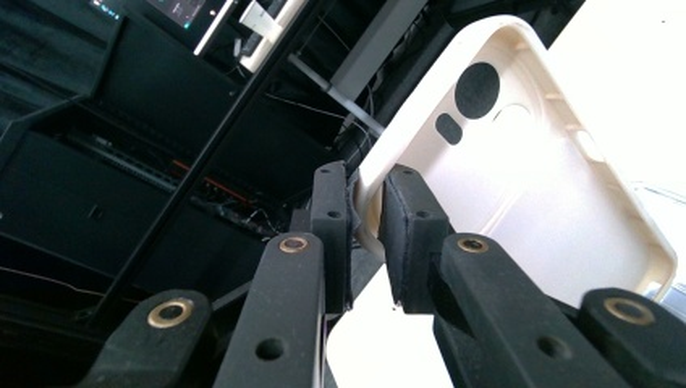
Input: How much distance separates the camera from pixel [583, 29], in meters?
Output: Its depth is about 0.32 m.
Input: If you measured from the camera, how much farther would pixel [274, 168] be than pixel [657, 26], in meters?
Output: by 1.43 m
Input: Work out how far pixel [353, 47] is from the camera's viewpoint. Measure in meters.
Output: About 1.59 m.
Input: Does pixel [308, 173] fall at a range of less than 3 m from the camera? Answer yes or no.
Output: yes
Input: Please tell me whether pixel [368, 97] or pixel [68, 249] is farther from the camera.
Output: That would be pixel [368, 97].
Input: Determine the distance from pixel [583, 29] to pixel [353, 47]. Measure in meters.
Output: Around 1.38 m, point to point.
